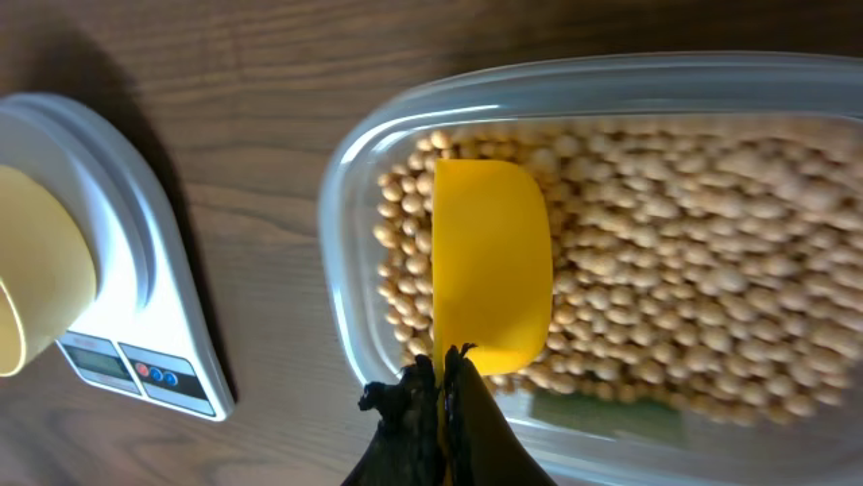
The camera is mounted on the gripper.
1. Suppose the white scale located at <136, 346> gets nudged to the left in the picture; would it end up more centred?
no
2. If you were aiming the camera, would you swing it left or right to put the white scale located at <136, 346> dead centre?
left
